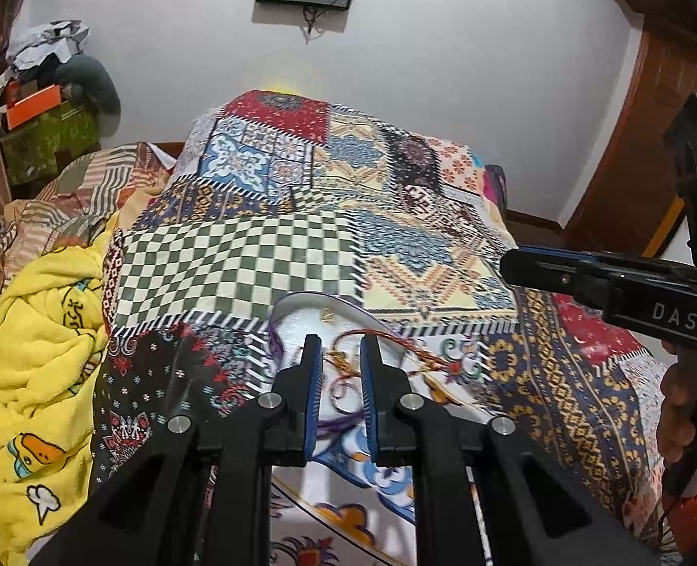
(1) Let me know the depth of the point at x=91, y=316.
Solution: 262 millimetres
(2) The point at x=322, y=30 from the dish at pixel x=293, y=315, distance?
Solution: 1312 millimetres
(3) Which of these is closer to the viewer: the dish at pixel x=293, y=315 or the point at x=444, y=428?
Solution: the point at x=444, y=428
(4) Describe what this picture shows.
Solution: Black gripper jaws point toward a white dish holding orange and red cords on a bed with a colourful patchwork-patterned cover, with a yellow blanket on the left and another black gripper device on the right.
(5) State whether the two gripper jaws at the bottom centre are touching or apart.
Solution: apart, with a gap between them
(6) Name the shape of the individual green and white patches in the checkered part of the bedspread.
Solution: small squares
